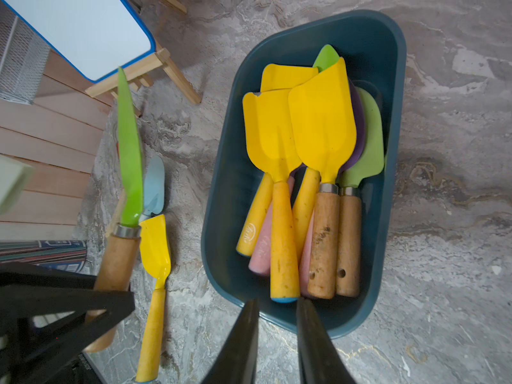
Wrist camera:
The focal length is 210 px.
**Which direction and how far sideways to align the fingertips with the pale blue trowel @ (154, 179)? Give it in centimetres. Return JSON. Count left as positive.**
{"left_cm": 21.5}

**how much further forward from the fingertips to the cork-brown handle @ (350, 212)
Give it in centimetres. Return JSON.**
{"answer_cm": 9.8}

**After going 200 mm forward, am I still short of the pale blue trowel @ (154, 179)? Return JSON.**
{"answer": true}

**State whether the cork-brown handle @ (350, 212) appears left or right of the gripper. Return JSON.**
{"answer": "right"}

